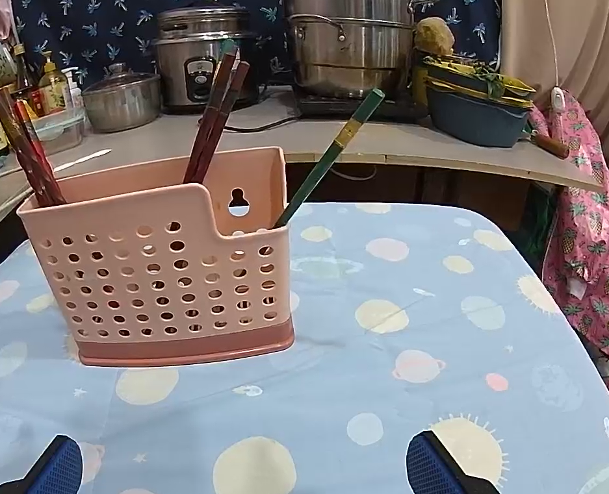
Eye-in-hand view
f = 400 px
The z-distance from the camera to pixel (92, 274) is 25.0 cm.
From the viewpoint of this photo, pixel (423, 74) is 87.3 cm away.
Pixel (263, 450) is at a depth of 23.3 cm.
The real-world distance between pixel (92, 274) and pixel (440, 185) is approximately 71.7 cm.
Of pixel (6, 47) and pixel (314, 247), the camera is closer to pixel (314, 247).
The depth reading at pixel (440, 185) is 80.5 cm.
